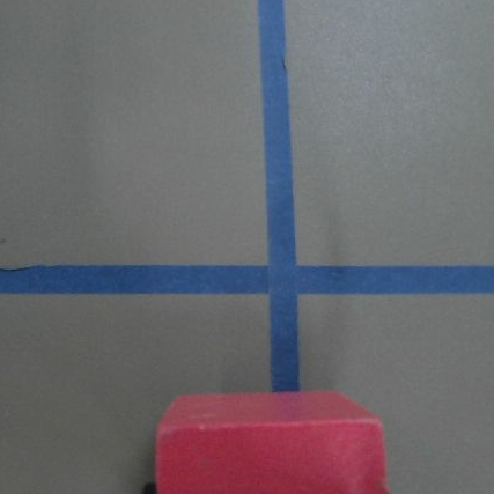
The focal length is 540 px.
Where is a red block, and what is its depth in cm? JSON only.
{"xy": [307, 442], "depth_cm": 13.0}
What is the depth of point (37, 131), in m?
0.200
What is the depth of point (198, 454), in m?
0.129
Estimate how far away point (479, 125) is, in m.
0.204
